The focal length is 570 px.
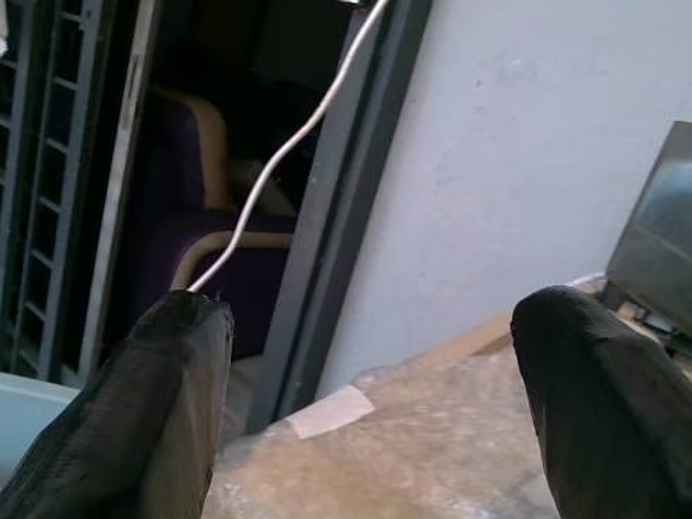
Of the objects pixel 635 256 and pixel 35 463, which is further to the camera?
pixel 635 256

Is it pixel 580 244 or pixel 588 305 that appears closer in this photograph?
pixel 588 305

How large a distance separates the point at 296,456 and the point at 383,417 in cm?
3.7

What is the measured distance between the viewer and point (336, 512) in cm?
18.9

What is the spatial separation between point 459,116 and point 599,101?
0.564 ft

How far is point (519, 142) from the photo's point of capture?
69.9cm

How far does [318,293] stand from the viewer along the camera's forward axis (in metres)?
0.844

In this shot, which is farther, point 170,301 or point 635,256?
point 635,256

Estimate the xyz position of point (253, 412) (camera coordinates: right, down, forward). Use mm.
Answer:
(-149, 247, 911)

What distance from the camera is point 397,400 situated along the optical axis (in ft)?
0.758

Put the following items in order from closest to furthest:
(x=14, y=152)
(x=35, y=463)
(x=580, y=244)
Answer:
1. (x=35, y=463)
2. (x=580, y=244)
3. (x=14, y=152)

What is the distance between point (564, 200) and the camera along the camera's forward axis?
0.668m

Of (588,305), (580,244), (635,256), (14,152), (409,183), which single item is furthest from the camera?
(14,152)

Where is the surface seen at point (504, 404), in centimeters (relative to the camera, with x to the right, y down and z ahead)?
(6.4, 5.9, 23.0)

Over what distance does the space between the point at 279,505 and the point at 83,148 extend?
123.7 cm

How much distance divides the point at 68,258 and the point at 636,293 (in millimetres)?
1205

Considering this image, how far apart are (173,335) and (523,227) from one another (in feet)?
2.196

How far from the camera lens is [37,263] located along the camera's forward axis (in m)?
1.400

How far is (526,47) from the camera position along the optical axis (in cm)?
68.9

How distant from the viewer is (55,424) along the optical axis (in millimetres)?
63

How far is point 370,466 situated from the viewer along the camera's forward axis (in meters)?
0.203

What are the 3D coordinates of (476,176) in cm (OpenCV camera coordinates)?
(16.7, -10.7, 73.6)

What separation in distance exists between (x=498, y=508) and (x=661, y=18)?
600 millimetres
